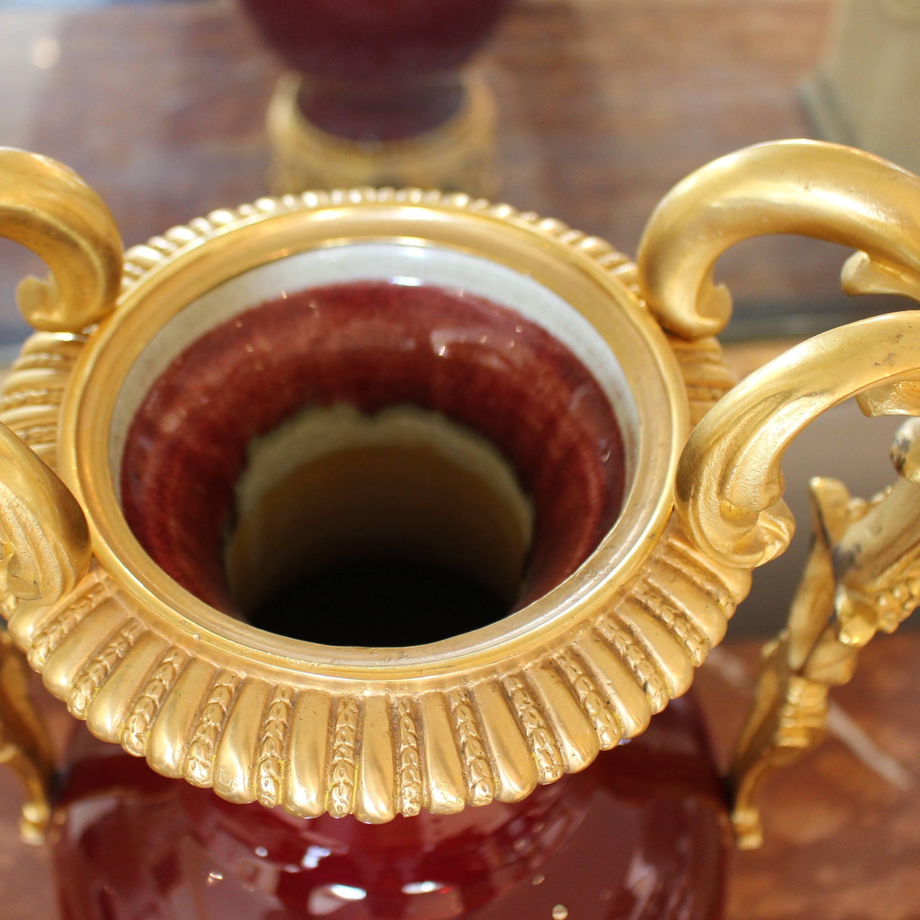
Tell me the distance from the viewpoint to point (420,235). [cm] 57 centimeters.
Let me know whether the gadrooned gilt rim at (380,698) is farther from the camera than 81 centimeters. Nope.
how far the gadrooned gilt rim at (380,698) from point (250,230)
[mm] 186 millimeters.
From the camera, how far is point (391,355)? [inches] 23 inches.
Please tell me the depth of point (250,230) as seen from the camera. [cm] 57 centimeters.
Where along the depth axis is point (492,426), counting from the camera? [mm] 587 millimeters.
